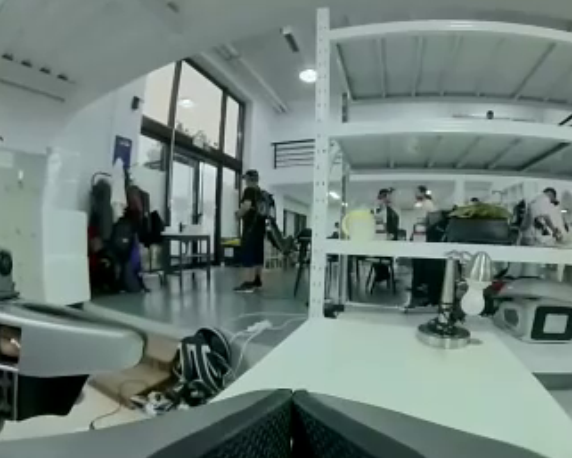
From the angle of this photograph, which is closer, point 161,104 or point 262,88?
point 161,104

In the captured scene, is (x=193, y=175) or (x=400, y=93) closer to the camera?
(x=400, y=93)

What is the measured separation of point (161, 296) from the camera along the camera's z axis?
2997mm

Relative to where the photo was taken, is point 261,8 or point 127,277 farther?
point 127,277

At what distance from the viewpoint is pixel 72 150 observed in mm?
2840

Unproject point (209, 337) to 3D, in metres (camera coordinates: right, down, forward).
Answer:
(-0.516, 0.716, 1.672)

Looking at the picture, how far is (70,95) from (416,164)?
388.0 centimetres

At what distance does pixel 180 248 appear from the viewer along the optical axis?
4.026 meters

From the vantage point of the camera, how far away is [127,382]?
141.0cm

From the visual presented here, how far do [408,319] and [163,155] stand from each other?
15.730 feet

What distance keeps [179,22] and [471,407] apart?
2.814m

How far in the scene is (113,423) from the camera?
1133 millimetres

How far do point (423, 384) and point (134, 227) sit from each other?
358.4 centimetres

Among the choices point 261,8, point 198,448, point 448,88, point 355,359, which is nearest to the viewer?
point 198,448

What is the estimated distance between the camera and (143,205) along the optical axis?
348.7 cm

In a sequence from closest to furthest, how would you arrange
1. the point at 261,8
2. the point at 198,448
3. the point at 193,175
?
1. the point at 198,448
2. the point at 261,8
3. the point at 193,175

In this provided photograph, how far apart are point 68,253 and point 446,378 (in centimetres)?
333.6

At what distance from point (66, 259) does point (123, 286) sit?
34.05 inches

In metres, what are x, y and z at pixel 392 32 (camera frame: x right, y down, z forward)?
(0.390, -0.744, 0.864)

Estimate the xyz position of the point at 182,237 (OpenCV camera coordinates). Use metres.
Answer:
(-1.542, 0.118, 3.897)

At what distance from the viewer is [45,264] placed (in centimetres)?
222.0

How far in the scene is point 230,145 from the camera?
6.163 meters

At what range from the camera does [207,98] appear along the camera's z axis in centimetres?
553.6
